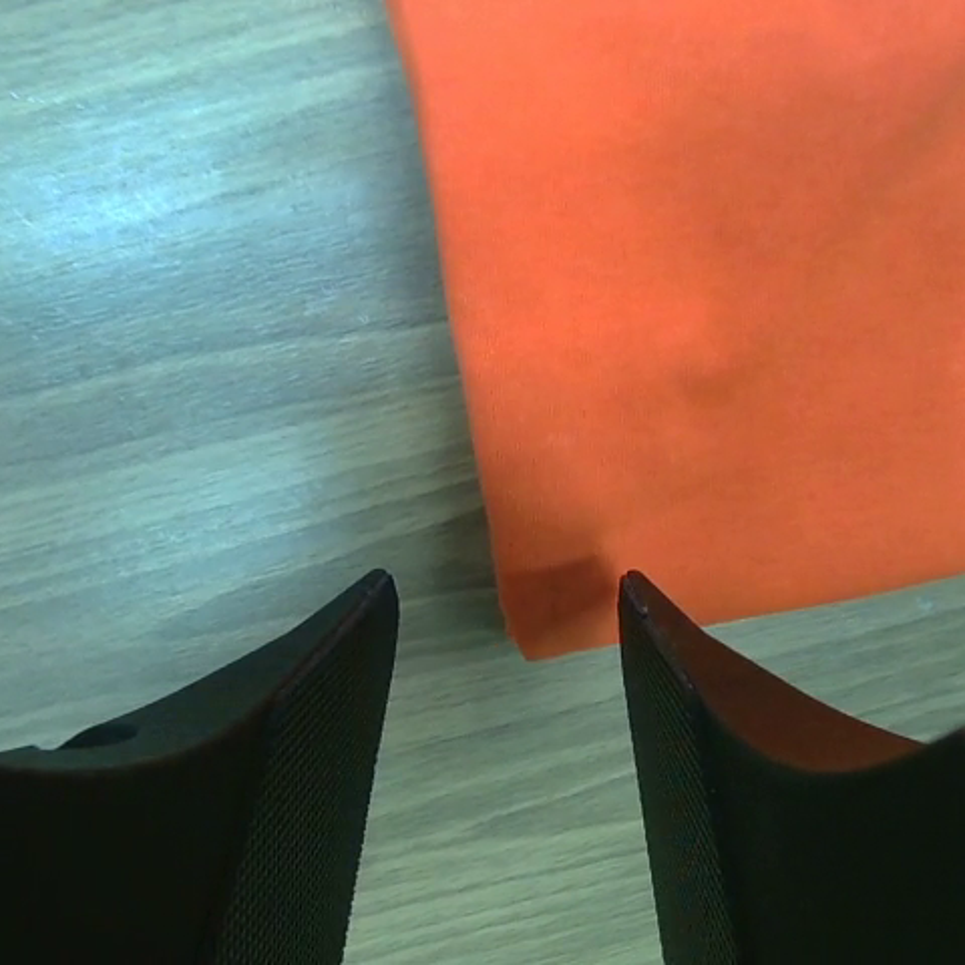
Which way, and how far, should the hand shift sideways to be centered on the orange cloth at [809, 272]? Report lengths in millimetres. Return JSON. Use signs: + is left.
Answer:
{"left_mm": -56}
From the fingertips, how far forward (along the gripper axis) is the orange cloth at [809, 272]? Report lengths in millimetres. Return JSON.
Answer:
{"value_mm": 42}
